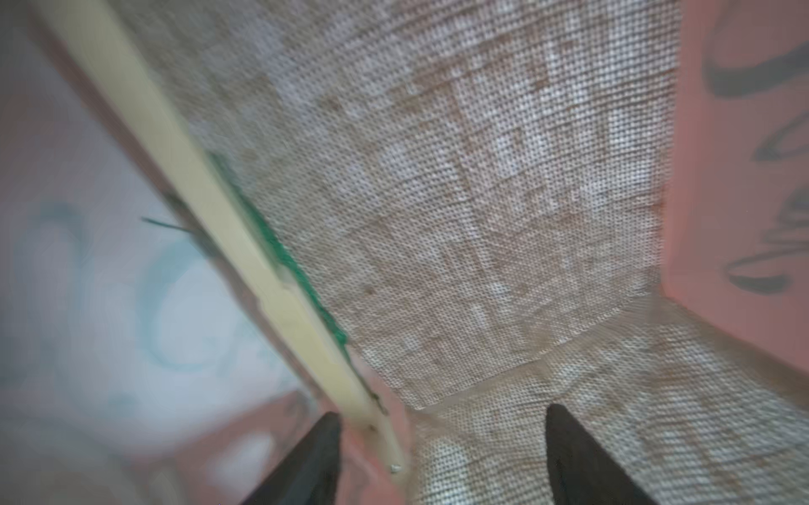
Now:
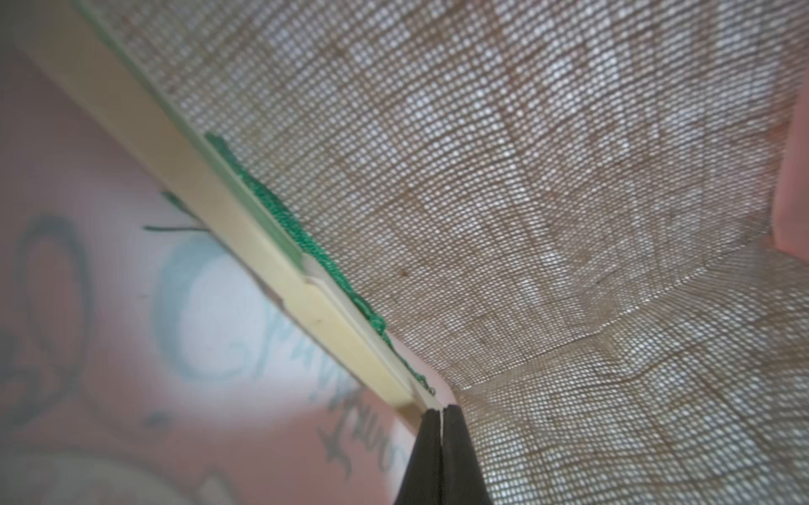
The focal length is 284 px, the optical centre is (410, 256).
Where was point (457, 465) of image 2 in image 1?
on the gripper
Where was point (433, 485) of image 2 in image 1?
on the gripper
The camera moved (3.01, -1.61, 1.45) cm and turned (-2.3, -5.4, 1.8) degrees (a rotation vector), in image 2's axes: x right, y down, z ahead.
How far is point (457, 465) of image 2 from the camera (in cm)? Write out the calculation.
In image 1: it moves with the camera, so can't triangulate
Depth ≈ 6.6 cm
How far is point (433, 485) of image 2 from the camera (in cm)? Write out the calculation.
In image 1: it moves with the camera, so can't triangulate
Depth ≈ 6.2 cm
